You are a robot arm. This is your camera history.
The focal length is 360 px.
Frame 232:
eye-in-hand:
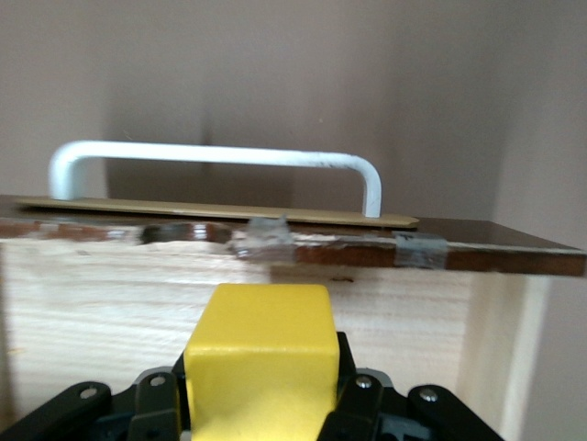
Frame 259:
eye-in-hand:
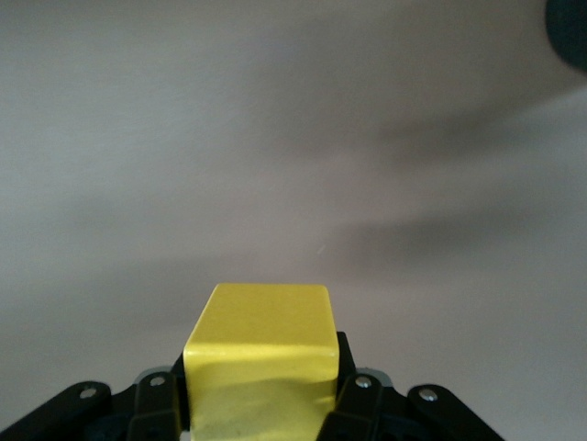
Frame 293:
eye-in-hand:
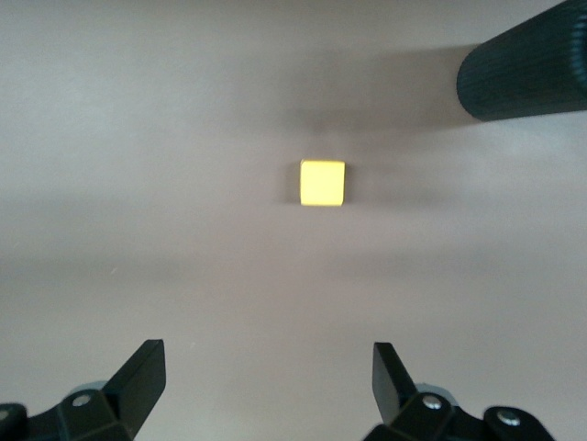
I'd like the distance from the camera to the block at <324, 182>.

16.2 inches

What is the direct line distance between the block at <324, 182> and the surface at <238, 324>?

9.5 inches

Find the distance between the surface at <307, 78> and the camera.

17.2 inches

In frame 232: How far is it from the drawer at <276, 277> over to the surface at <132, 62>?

9.3 inches

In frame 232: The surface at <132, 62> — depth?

12.2 inches

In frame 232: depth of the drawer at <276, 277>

8.7 inches

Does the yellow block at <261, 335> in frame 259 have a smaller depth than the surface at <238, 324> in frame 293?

yep

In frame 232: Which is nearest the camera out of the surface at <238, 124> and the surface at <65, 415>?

the surface at <65, 415>

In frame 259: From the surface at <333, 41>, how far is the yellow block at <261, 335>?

8.9 inches

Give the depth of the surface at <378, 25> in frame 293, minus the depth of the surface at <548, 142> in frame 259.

6.1 inches

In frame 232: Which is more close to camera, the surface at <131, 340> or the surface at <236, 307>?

the surface at <236, 307>

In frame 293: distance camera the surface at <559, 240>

19.4 inches

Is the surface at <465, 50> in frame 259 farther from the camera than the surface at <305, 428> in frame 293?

nope

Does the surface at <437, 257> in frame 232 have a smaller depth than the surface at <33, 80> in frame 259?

yep

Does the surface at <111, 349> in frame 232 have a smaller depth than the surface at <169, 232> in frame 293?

yep

